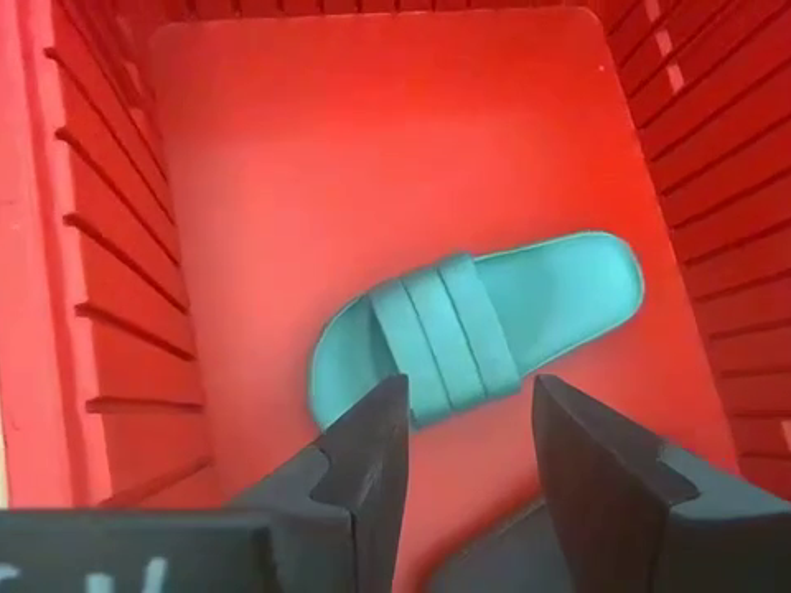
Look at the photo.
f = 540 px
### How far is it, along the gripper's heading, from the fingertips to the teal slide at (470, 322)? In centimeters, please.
Around 22.1 centimeters to go.

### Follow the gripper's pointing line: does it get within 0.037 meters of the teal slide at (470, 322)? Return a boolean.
false

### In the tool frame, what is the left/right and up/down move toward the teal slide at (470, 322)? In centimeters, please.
It's 1.6 centimeters right and 7.8 centimeters down.

